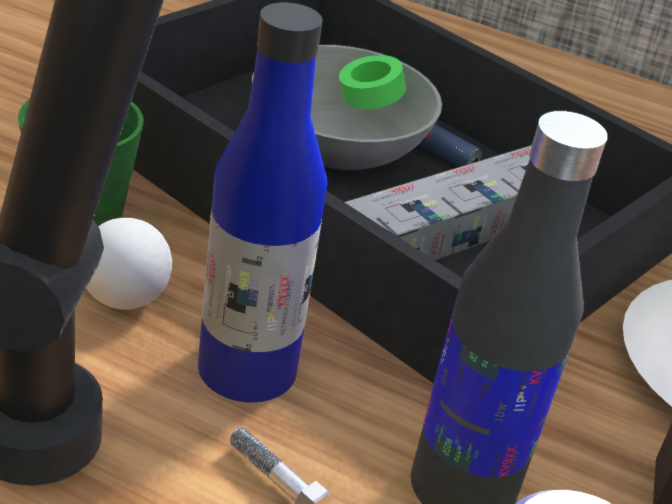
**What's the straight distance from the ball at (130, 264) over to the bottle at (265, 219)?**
Around 12.8cm.

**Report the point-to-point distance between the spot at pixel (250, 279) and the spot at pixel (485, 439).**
Around 14.8cm.

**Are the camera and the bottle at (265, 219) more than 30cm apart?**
Yes.

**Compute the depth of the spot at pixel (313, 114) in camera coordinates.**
Around 91.2cm.

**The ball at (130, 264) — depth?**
Around 67.3cm.

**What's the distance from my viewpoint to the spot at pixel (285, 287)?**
Around 61.3cm.

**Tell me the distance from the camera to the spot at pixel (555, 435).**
Around 67.4cm.

